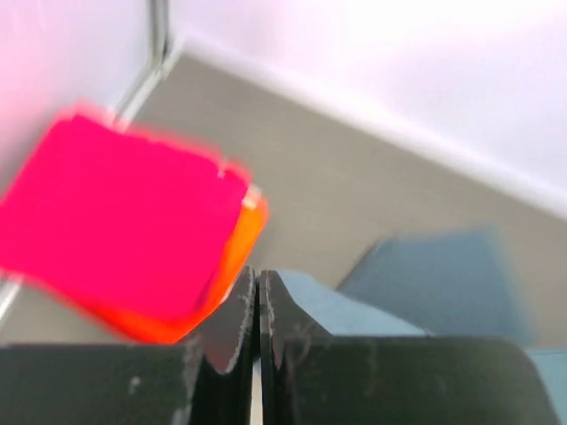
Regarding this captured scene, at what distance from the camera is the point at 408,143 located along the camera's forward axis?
760 mm

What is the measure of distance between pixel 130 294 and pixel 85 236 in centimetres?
7.9

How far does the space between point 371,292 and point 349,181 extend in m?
0.196

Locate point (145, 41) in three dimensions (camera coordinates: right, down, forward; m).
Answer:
(-0.237, -0.294, 0.703)

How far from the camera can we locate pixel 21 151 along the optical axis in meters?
0.491

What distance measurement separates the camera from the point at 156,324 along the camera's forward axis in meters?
0.422

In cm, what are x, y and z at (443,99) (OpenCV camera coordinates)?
(25.5, -18.0, 66.6)

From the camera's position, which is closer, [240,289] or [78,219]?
[240,289]

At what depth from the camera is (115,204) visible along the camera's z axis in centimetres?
44.6

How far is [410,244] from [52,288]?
1.713ft

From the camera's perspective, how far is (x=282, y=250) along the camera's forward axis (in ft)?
2.020

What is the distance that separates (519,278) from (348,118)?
40.4 centimetres

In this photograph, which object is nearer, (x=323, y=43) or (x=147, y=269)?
(x=147, y=269)

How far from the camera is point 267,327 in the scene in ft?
0.297

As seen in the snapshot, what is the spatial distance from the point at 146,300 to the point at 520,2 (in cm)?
56.5

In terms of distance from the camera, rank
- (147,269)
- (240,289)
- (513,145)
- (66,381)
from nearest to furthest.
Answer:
(66,381) → (240,289) → (147,269) → (513,145)

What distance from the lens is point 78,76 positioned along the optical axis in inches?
21.61

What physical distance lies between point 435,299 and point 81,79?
2.006 feet

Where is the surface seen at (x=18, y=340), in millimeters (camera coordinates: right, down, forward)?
(-320, 155, 474)

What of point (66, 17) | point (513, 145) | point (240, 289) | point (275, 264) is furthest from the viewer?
point (513, 145)

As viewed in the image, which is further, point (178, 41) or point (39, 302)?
point (178, 41)

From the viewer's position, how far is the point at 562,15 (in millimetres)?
518

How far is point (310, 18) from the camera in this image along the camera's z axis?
0.620 metres
